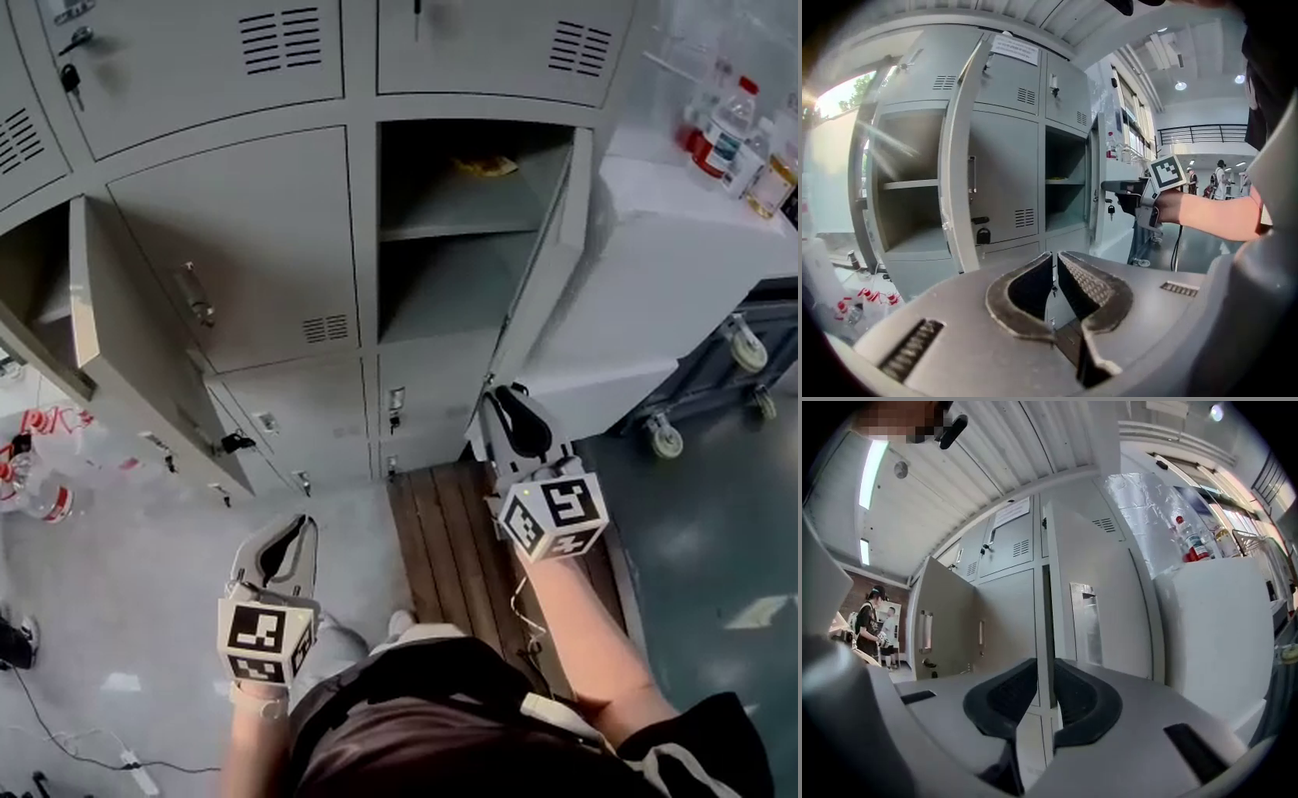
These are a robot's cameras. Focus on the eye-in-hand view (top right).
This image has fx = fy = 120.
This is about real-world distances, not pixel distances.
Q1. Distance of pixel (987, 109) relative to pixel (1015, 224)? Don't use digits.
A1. Fifteen inches.

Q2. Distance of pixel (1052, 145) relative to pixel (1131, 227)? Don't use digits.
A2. Thirty-five inches.

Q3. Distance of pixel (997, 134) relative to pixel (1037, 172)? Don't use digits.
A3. Seven inches.

